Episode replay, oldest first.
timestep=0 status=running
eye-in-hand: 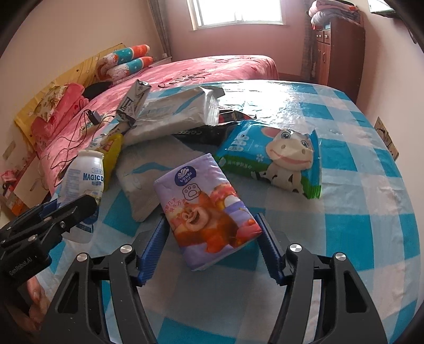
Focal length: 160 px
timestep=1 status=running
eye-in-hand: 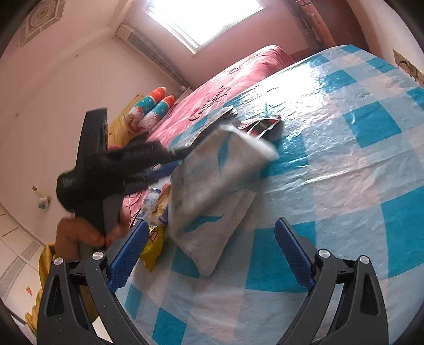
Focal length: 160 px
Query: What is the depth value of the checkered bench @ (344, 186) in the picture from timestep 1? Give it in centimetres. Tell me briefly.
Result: The checkered bench @ (344, 186) in the picture from timestep 1 sits about 10.1 cm away.
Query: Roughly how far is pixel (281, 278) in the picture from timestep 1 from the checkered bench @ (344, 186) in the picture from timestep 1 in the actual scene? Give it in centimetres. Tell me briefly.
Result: Approximately 8.9 cm.
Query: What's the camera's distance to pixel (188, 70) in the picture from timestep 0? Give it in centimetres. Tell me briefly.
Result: About 95.3 cm from the camera.
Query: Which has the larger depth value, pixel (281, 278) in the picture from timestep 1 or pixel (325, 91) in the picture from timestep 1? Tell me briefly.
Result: The more distant is pixel (325, 91) in the picture from timestep 1.
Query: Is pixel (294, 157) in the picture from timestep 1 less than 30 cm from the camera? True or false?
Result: True.
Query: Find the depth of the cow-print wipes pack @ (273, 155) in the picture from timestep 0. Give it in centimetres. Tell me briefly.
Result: The depth is 13.7 cm.
